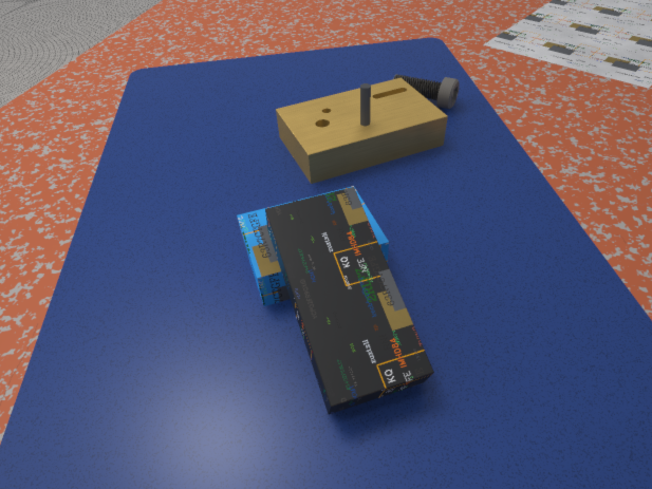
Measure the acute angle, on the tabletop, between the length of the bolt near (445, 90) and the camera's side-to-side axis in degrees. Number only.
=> 29
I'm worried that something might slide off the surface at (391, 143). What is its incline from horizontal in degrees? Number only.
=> 90
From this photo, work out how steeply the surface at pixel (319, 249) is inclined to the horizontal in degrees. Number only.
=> 18
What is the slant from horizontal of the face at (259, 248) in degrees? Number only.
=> 0
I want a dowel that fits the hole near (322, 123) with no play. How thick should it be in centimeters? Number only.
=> 1.4
